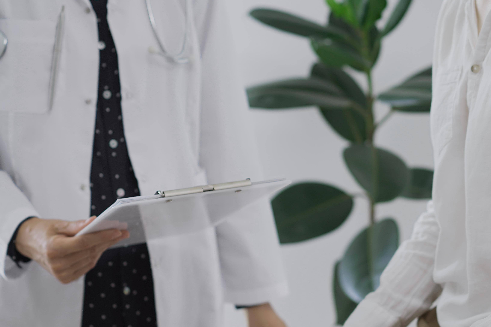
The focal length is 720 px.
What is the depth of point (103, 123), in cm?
113.7
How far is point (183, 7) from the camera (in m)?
1.190
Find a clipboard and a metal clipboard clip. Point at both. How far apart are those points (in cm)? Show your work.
Clipboard: pixel (181, 210), depth ≈ 93.5 cm
Metal clipboard clip: pixel (205, 188), depth ≈ 85.6 cm
Difference across the image ≈ 4.6 cm
Depth difference = 93.5 − 85.6 = 7.9 cm
Straight-line distance = √(difference across the image² + depth difference²) = √(4.6² + 7.9²) = 9.1 cm
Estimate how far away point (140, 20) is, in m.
1.151
